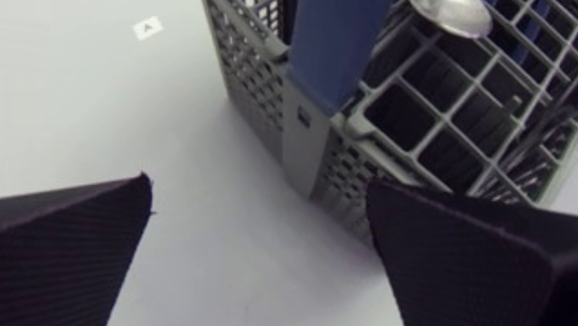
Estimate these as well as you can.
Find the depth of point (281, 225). I'd estimate 8.7 inches.
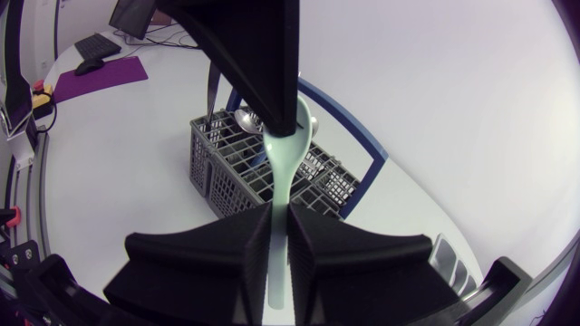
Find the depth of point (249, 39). I'd estimate 2.7 inches.
